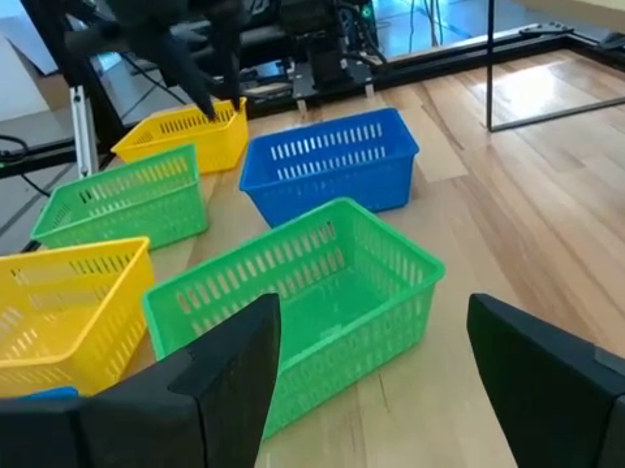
Prompt: How far should the hand move laterally to line up with the yellow basket near [35, 325]?
[A] left: 0.26 meters
[B] right: 0.26 meters
Response: A

Prompt: How far is the blue basket near [367, 142] from the end of the gripper fingers?
[A] 0.57 meters
[B] 0.34 meters
Response: B

Prompt: how far forward along the gripper's pointing direction is the yellow basket near [35, 325] relative to the finger tips
[A] 0.43 meters
[B] 0.92 meters
[C] 0.21 meters
[D] 1.95 meters
Response: C

Prompt: The yellow basket near [35, 325] - up or down from the gripper's centerline in the wrist image?
[A] down
[B] up
Response: A

